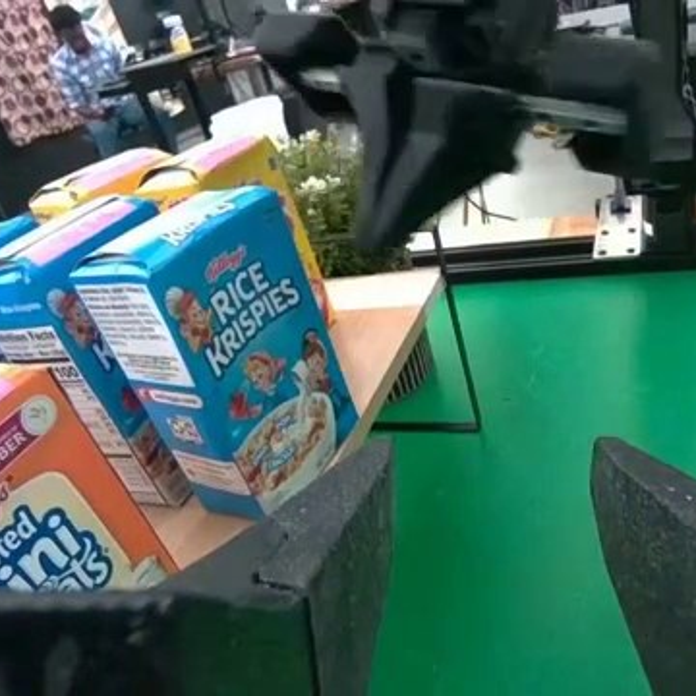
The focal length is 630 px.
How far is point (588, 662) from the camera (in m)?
0.334
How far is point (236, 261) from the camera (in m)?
0.235
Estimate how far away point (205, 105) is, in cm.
415.4
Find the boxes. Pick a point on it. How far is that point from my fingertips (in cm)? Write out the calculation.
Where the fingertips would meet: pixel (496, 462), depth ≈ 11.0 cm
Boxes: pixel (231, 358), depth ≈ 23.2 cm
Ahead = object depth - fingertip depth = 23.2 - 11.0 = 12.2 cm
Right of the fingertips ≈ -8.7 cm
Down from the fingertips ≈ -1.7 cm
Distance = sqrt(ahead^2 + right^2 + down^2) = sqrt(12.2^2 + (-8.7)^2 + (-1.7)^2) = 15.1 cm
